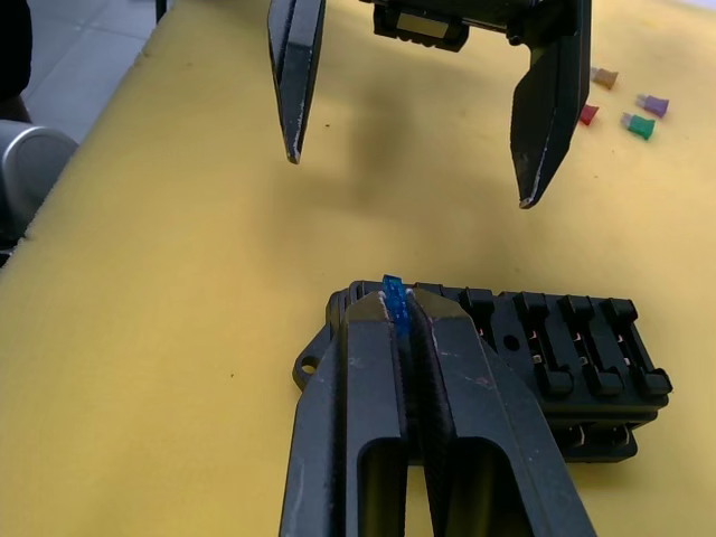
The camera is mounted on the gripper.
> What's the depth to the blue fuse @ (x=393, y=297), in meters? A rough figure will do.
About 0.10 m.
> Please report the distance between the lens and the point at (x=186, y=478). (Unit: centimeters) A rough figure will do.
Maybe 11 cm.
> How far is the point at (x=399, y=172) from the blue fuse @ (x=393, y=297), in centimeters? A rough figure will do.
Looks like 10 cm.
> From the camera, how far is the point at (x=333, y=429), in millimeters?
63 mm.
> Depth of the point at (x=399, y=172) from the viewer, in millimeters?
Depth: 191 mm.
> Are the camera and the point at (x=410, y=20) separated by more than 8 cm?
Yes
